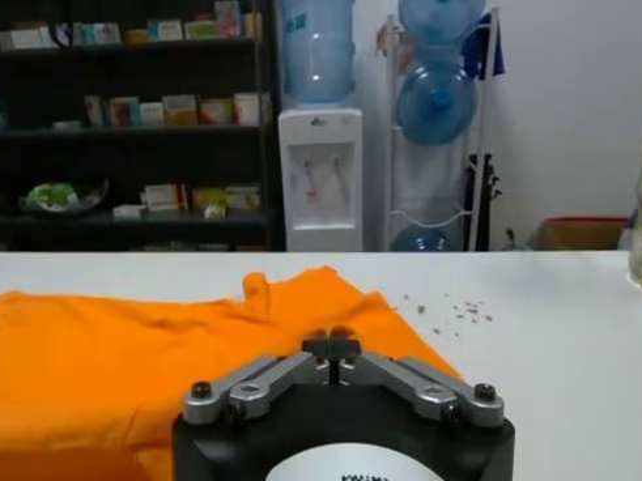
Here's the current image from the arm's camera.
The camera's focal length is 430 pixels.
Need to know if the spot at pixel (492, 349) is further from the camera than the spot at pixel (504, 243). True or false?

False

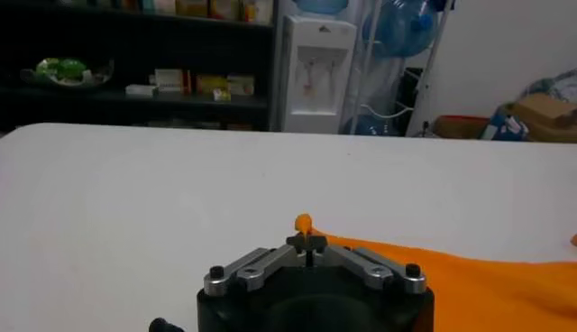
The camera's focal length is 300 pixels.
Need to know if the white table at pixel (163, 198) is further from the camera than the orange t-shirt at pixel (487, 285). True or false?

True

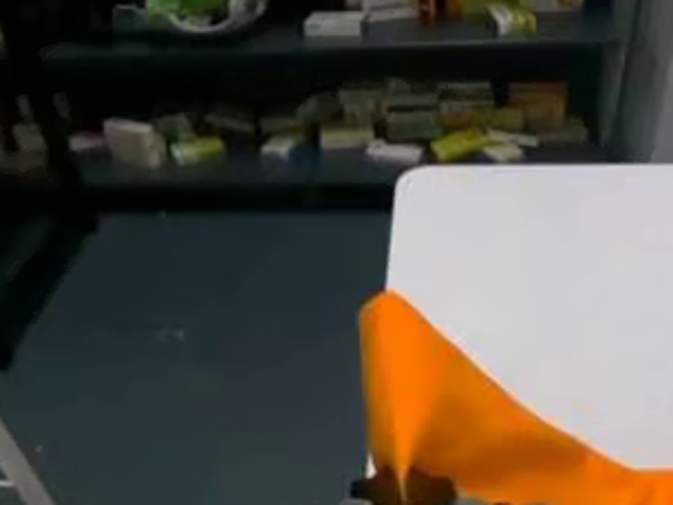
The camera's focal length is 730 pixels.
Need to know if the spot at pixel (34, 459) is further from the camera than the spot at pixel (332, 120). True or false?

False

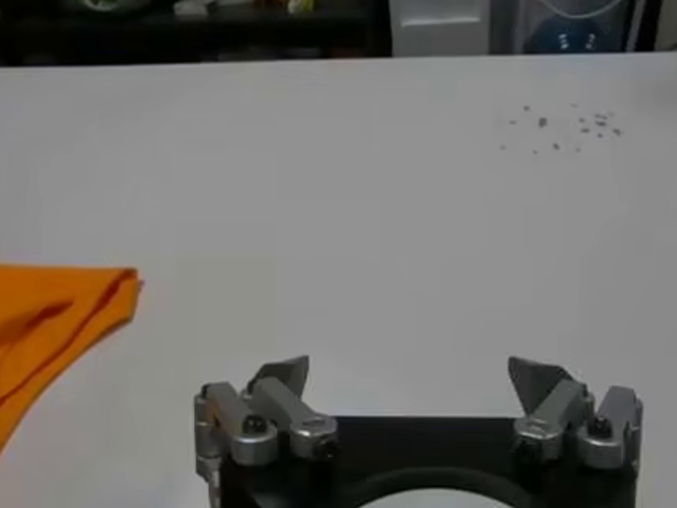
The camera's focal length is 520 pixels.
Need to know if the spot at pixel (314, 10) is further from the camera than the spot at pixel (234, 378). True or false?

True

